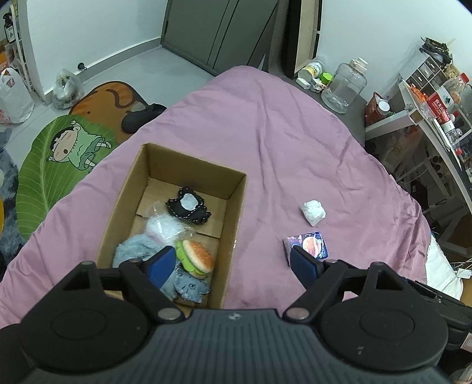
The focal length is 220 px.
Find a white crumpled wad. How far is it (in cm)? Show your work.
Position in the image: (313, 213)
Opposite edges: (308, 201), (319, 222)
Span in pixels = √((319 - 308)² + (222 - 201)²) = 24 px
Physical span ≈ 4.6 cm
Distance from the camera = focal length · physical span / span in pixels = 220 · 4.6 / 24 = 42.2 cm
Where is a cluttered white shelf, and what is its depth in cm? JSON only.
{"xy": [413, 115], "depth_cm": 44.6}
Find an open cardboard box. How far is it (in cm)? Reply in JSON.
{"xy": [236, 207], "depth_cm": 29.9}
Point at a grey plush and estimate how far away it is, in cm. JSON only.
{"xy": [133, 251], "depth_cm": 24.9}
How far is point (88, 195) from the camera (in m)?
0.301
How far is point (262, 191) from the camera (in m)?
0.408
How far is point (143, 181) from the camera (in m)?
0.322
